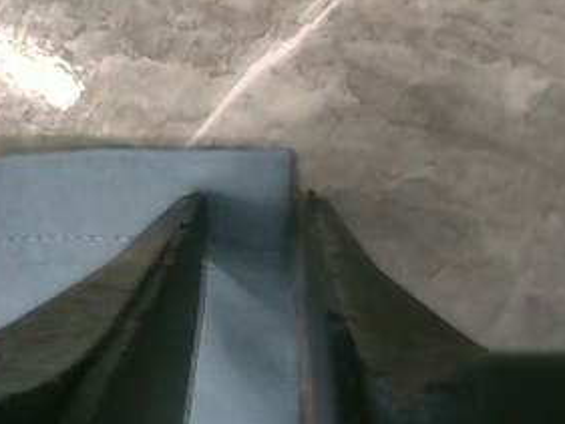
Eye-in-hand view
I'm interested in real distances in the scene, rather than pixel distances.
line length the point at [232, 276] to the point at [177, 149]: 2.8 cm
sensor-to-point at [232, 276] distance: 15.8 cm
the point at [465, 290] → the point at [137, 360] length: 8.3 cm
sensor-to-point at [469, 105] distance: 14.0 cm
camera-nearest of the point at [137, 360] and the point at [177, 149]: The point at [137, 360]
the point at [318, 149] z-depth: 14.6 cm
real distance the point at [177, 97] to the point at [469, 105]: 5.3 cm
